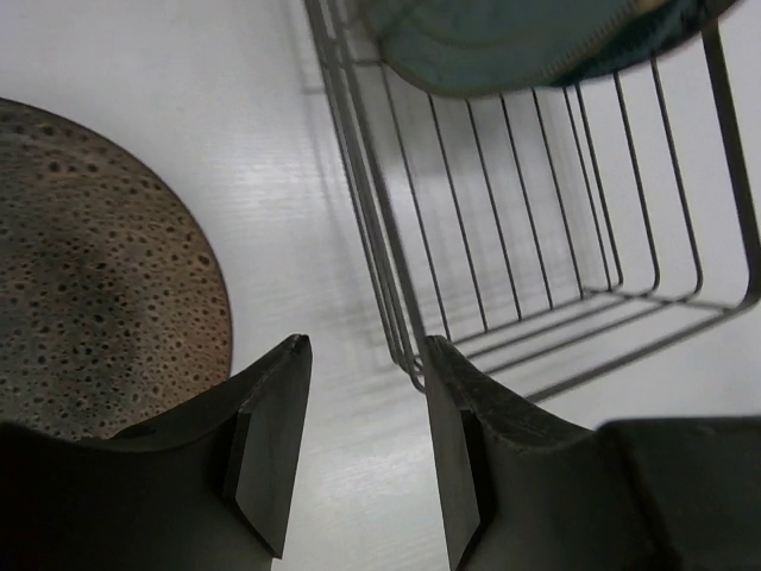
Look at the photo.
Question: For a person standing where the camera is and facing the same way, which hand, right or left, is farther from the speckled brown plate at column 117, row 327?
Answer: Right

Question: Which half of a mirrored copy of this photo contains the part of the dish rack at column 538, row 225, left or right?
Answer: Left

